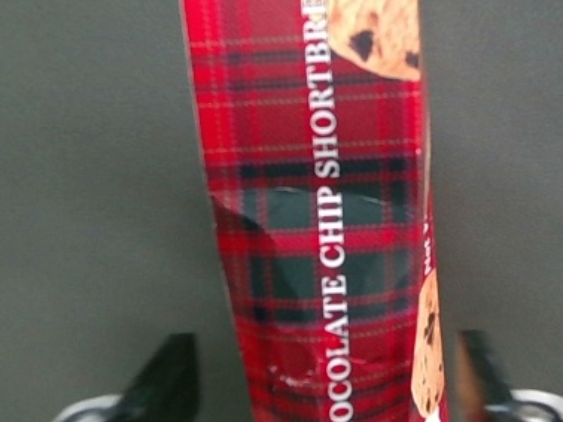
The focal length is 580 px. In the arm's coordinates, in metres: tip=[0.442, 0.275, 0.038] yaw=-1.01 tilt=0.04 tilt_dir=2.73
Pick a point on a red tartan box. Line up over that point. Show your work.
Red tartan box: at (317, 167)
Going straight down, the gripper lands at: (321, 343)
Offset right in the picture ≈ 0.005 m
Offset up in the picture ≈ 0.059 m
Picture right, in the arm's axes = (cos(yaw), sin(yaw)) = (cos(-1.01), sin(-1.01)) = (0.532, -0.847)
Picture up, in the arm's axes = (-sin(yaw), cos(yaw)) = (0.847, 0.532)
Move = offset right × picture right + offset up × picture up = 0.005 × (0.532, -0.847) + 0.059 × (0.847, 0.532) = (0.053, 0.027) m
New position = tip + move = (0.442, 0.275) + (0.053, 0.027) = (0.495, 0.302) m
Distance to move = √(0.053² + 0.027²) = 0.059 m
Lined up already (within 0.02 m)? 0.059 ≥ 0.02, so no
